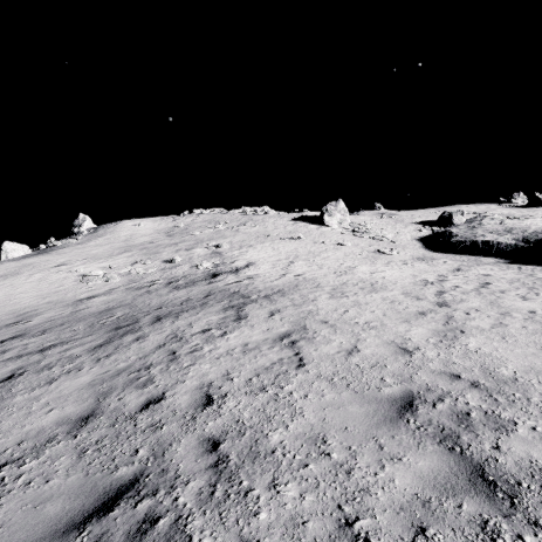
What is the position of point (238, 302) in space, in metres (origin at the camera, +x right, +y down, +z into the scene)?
(-1.27, 1.15, 13.74)

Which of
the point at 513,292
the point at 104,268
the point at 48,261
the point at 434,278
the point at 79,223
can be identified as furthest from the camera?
the point at 79,223

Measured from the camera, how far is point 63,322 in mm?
13749

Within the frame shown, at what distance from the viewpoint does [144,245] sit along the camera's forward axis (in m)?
35.3

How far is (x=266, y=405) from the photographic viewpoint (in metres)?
6.09

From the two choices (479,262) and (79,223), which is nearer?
(479,262)

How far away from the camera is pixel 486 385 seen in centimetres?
614

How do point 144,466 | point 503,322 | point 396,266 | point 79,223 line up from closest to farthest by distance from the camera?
point 144,466, point 503,322, point 396,266, point 79,223

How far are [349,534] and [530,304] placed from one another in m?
10.8

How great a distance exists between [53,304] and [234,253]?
575 inches

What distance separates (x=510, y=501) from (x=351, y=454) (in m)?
1.53

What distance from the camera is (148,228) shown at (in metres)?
47.2

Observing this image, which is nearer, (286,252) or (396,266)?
(396,266)

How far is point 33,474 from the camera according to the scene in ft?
16.2

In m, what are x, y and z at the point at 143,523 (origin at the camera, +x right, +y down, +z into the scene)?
(-1.32, 2.59, 3.82)

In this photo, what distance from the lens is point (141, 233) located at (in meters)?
44.5

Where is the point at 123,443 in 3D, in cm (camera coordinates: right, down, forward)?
(-220, 253, 543)

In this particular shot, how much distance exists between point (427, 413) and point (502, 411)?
923 mm

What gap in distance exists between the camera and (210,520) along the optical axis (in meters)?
3.77

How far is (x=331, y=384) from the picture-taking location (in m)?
6.66

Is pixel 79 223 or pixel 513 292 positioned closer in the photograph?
pixel 513 292

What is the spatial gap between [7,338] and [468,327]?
46.7ft

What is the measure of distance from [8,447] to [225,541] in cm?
434
